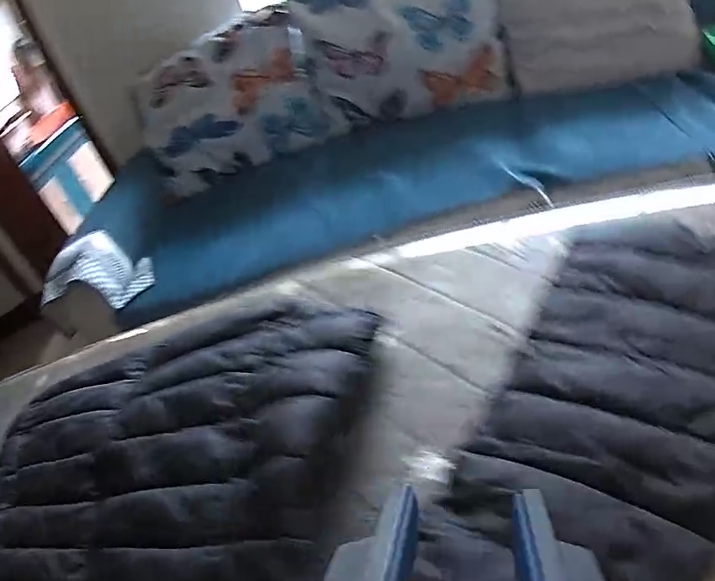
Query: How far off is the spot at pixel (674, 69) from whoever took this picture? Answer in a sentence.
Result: The distance between the lens and the spot at pixel (674, 69) is 130 centimetres.
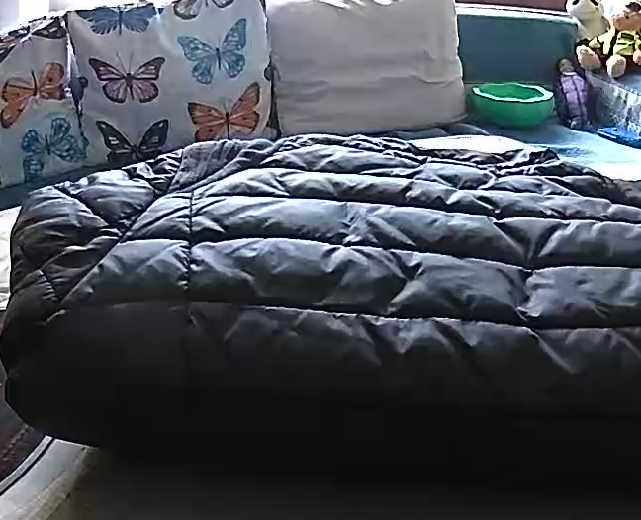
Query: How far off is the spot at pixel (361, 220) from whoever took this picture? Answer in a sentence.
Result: The distance between the lens and the spot at pixel (361, 220) is 27 centimetres.
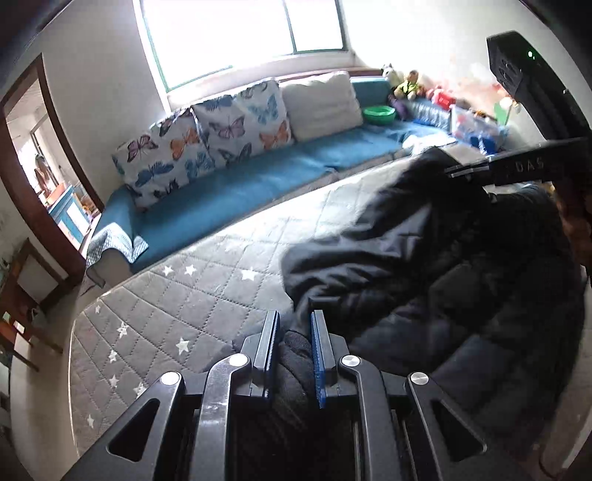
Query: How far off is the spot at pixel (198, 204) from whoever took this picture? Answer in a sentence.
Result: The distance between the lens and the spot at pixel (198, 204) is 115 centimetres.
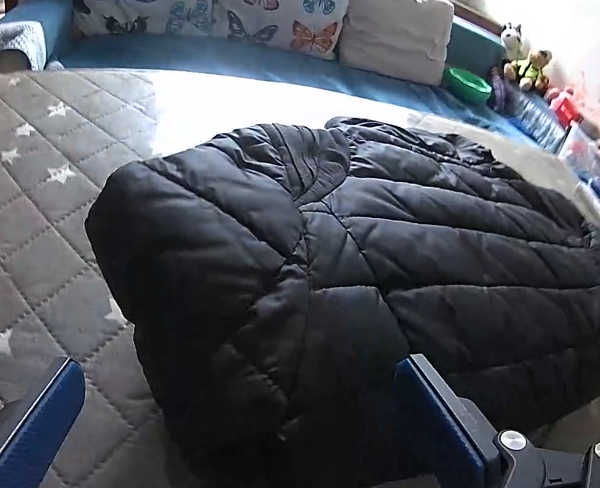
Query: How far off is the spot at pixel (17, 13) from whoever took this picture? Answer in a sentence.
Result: The distance between the lens and the spot at pixel (17, 13) is 86 centimetres.
